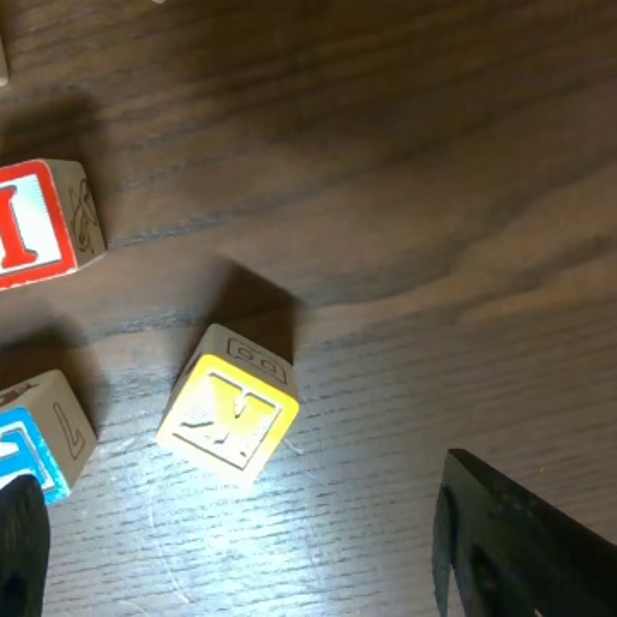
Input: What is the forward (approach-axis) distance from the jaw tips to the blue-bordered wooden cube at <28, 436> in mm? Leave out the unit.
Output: 54
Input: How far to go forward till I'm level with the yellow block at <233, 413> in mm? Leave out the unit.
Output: 54
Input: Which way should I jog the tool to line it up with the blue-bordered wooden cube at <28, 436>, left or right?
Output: left
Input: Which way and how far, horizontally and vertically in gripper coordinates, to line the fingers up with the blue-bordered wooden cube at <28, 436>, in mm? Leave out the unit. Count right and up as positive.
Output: [-56, -27]
